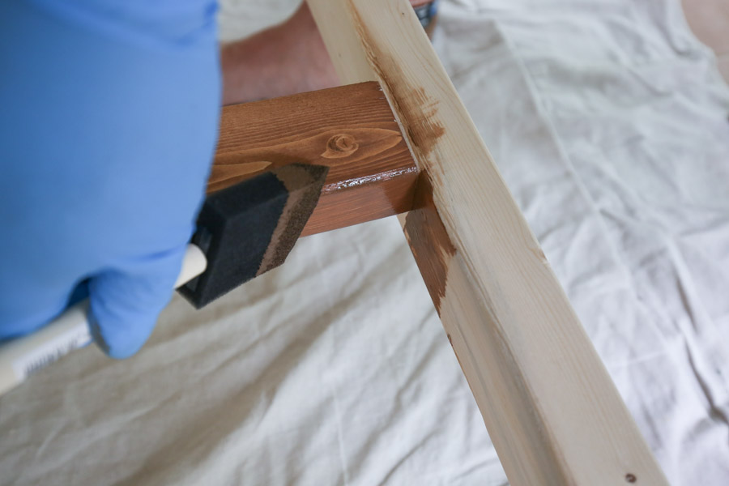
The maximum extent of the black foam brush head is roughly 9.0 centimeters.
